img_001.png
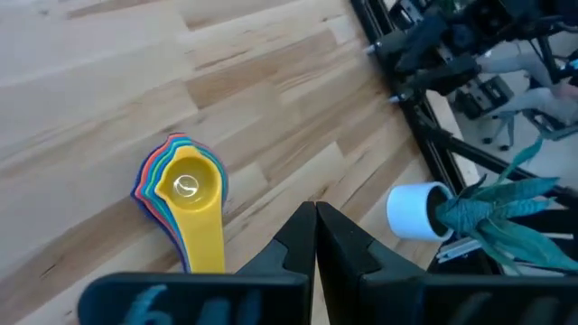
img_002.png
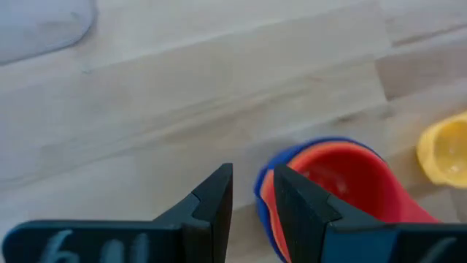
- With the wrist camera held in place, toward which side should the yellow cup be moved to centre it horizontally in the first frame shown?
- right
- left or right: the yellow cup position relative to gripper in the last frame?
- right
